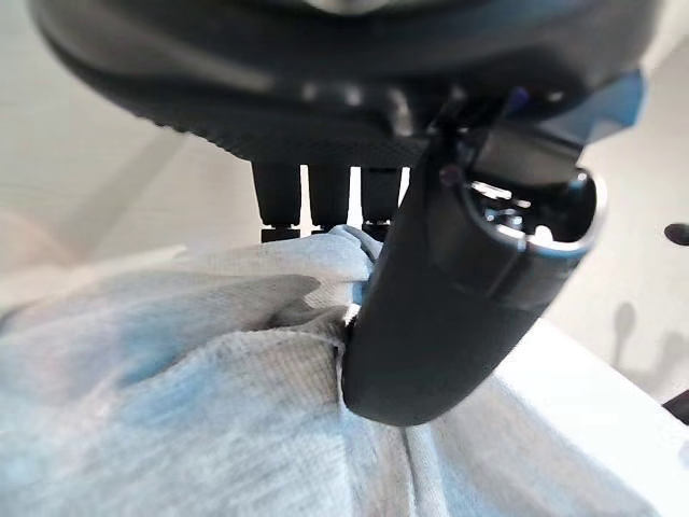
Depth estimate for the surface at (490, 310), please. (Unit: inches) around 2.4 inches
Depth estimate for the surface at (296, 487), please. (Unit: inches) around 3.0 inches
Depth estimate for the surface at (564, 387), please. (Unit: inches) around 4.9 inches
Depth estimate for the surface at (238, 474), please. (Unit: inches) around 3.0 inches
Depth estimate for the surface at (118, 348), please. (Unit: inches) around 3.3 inches
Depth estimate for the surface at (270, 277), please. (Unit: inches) around 3.6 inches
